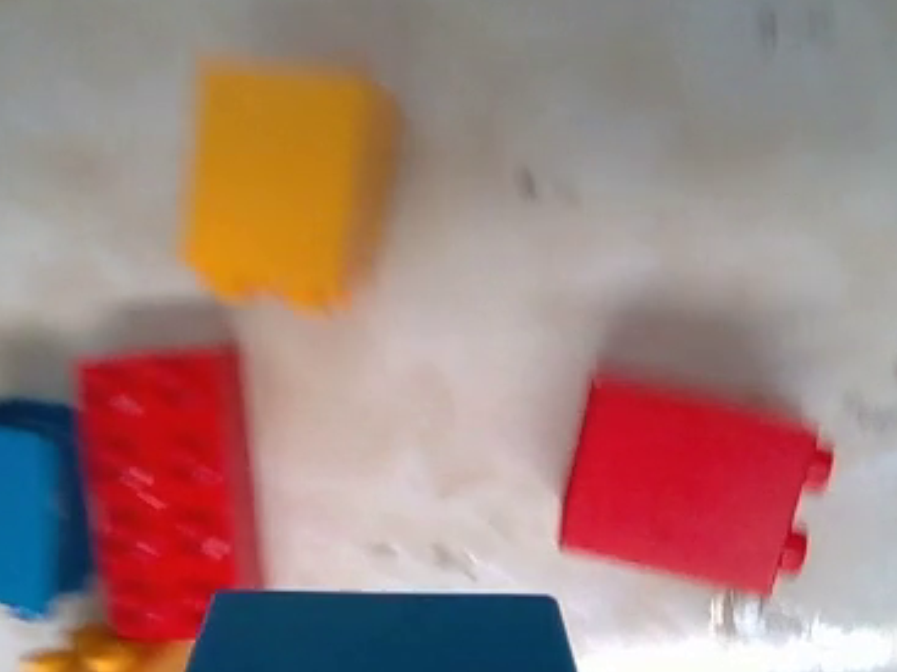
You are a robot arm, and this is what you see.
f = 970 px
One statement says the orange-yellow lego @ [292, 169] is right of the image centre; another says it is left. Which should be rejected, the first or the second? the first
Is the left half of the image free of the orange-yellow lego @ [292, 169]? no
